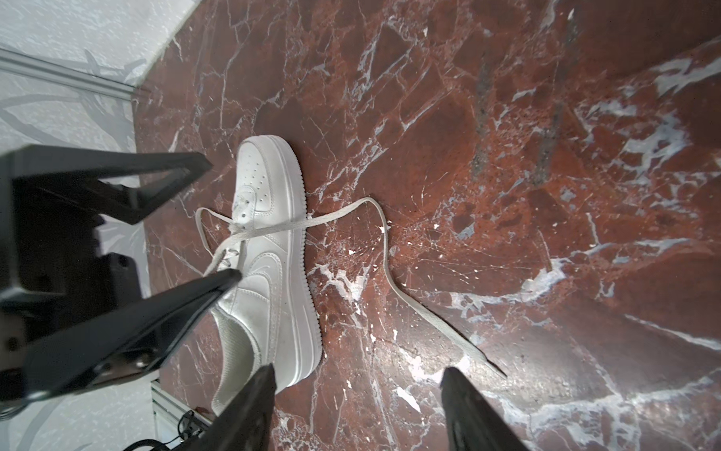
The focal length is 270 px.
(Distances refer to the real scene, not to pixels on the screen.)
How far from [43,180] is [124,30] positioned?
0.63 m

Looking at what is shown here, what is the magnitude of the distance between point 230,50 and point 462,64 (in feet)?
1.18

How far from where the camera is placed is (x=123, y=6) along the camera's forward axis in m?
0.49

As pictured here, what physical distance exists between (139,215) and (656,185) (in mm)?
323

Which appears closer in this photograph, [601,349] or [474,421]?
[474,421]

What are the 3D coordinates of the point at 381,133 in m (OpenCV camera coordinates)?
(0.020, -0.085, 0.265)

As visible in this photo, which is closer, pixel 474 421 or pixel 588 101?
pixel 474 421

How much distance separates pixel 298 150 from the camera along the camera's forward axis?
0.33 m

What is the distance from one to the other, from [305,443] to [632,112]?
1.486ft

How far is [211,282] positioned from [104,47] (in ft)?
2.49

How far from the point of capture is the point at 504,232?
209mm

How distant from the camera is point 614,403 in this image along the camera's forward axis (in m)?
0.18

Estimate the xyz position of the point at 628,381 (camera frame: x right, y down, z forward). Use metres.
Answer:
(0.170, 0.092, 0.174)

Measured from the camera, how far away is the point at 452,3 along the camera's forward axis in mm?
221

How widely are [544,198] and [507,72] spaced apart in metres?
0.09

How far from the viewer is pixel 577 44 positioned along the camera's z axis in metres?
0.18

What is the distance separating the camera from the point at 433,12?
0.23 metres

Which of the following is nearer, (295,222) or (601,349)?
(601,349)

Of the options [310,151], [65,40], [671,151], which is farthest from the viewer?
[65,40]

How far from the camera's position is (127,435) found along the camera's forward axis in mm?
660

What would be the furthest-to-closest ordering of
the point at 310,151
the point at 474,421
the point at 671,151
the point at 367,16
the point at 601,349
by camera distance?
the point at 310,151, the point at 367,16, the point at 601,349, the point at 671,151, the point at 474,421

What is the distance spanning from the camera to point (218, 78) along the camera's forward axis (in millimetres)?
431

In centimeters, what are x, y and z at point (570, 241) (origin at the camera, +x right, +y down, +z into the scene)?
(14.3, 1.0, 18.6)
